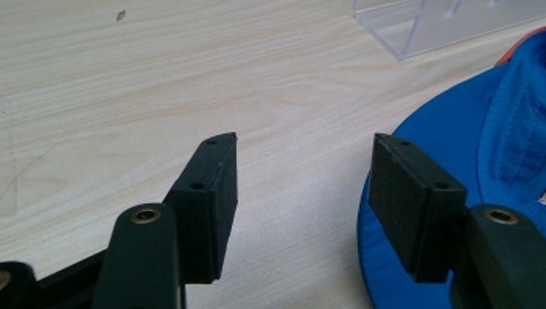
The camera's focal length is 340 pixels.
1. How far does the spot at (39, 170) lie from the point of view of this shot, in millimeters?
179
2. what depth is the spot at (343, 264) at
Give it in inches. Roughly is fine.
6
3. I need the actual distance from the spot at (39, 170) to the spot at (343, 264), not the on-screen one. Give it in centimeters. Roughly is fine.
16
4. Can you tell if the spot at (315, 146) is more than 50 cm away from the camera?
no
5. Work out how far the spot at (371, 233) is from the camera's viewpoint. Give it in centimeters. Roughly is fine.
14
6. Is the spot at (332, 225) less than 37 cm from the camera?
yes
